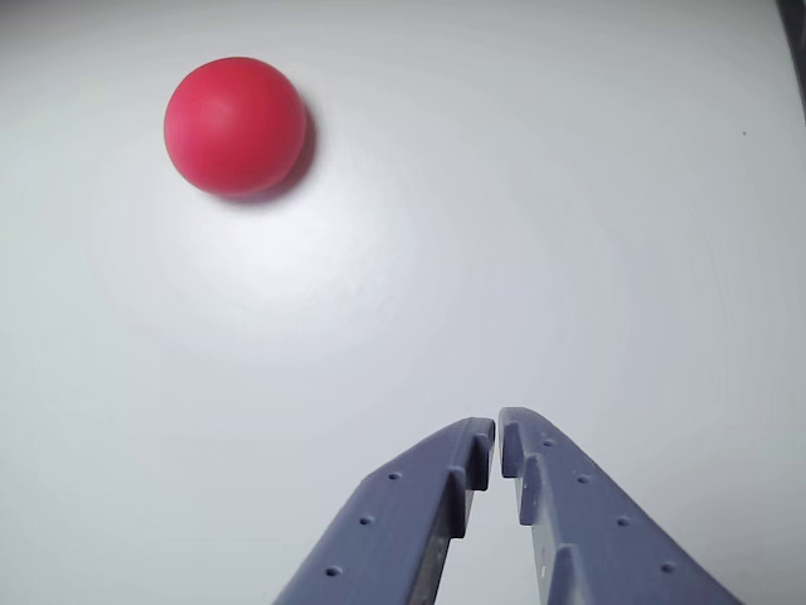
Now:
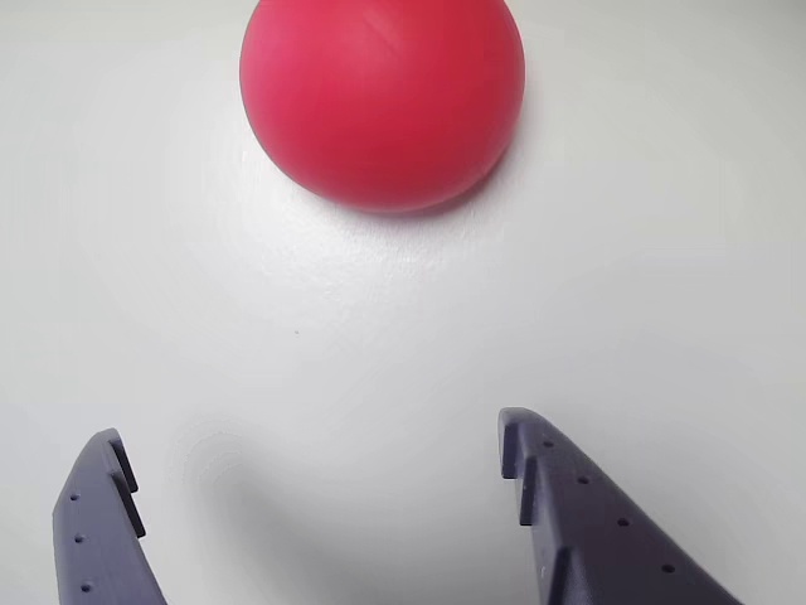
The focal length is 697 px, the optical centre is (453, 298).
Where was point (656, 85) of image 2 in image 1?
[395, 98]
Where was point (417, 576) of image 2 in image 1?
[321, 420]
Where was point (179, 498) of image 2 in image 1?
[176, 409]
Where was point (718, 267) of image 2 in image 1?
[455, 191]
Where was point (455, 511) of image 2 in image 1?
[332, 371]
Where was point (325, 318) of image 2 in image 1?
[237, 278]
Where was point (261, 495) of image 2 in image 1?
[222, 391]
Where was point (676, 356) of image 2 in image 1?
[441, 248]
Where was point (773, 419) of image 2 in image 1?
[524, 273]
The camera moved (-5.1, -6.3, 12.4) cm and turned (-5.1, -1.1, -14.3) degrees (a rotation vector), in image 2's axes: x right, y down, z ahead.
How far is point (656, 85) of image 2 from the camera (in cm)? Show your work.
In image 1: (395, 98)
Lens distortion: too large to triangulate
Depth ~ 17.7 cm
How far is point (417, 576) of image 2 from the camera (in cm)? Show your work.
In image 1: (321, 420)
Lens distortion: too large to triangulate
Depth ~ 17.4 cm
